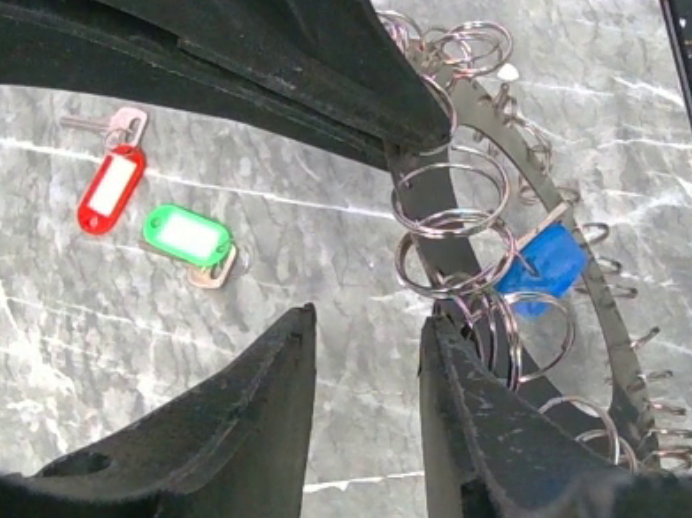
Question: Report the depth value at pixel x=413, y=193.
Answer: Depth: 16.2 cm.

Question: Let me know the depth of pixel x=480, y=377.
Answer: It's 10.7 cm away.

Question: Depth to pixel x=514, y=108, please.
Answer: Somewhere near 34.2 cm.

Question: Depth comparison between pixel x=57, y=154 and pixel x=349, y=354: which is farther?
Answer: Pixel x=57, y=154 sits farther back.

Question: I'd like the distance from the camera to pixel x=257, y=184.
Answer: 37.4 cm.

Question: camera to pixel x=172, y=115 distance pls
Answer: Maybe 39.9 cm.

